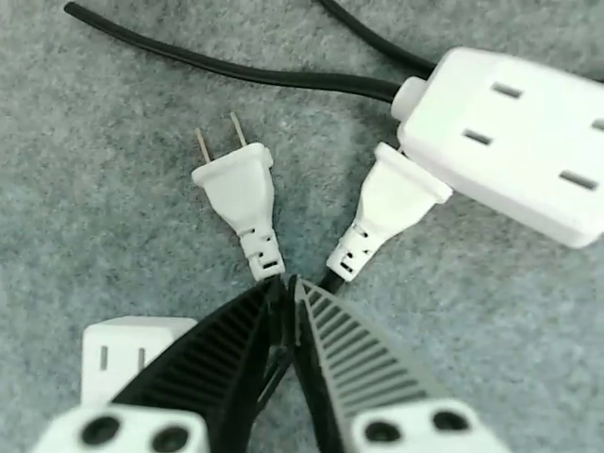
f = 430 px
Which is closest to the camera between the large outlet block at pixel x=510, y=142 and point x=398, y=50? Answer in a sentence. That would be the large outlet block at pixel x=510, y=142.
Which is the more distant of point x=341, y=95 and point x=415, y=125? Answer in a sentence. Point x=341, y=95 is the farther one.
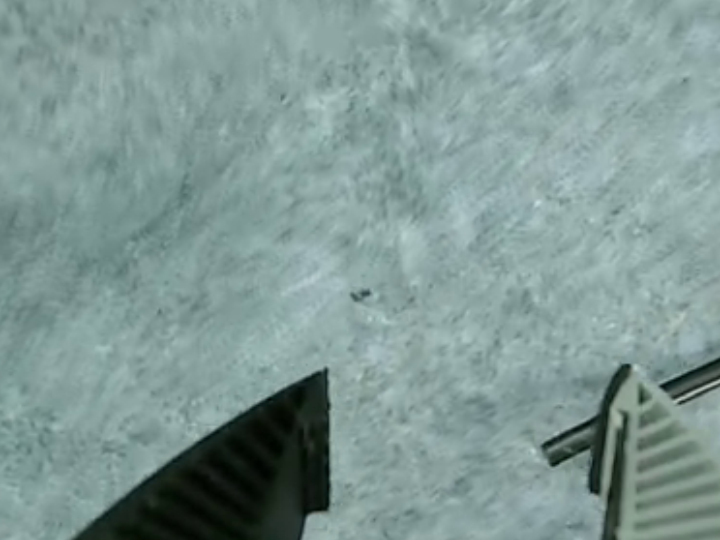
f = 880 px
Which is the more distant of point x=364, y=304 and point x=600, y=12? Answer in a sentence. Point x=364, y=304 is the farther one.
